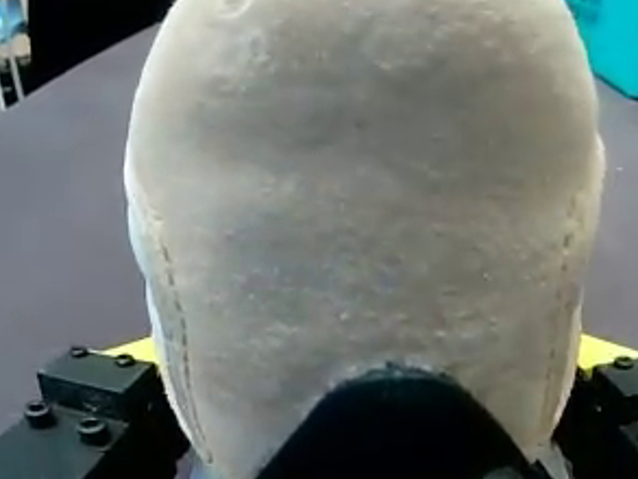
> In this picture, how far from the camera is the spot at column 543, row 332, in centimetres? Leave out the unit.
5.7
> In this picture, how far from the camera is the spot at column 214, row 68, in centimetres? Leave out the unit.
4.9
> In this picture, how far from the camera is the spot at column 521, row 212, in centimetres? Leave out the unit.
5.1
> In this picture, how far from the camera is the spot at column 523, row 142, in centimetres? Leave out the unit.
4.9
